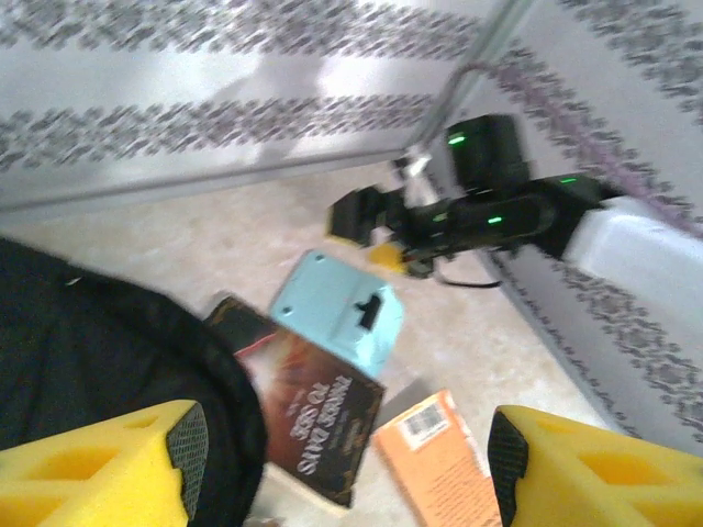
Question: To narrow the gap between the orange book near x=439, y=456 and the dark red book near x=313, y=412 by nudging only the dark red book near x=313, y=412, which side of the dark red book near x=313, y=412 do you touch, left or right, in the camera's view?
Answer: left

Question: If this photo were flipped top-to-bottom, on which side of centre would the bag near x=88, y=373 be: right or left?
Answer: left

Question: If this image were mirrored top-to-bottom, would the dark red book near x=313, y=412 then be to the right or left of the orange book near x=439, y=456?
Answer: left

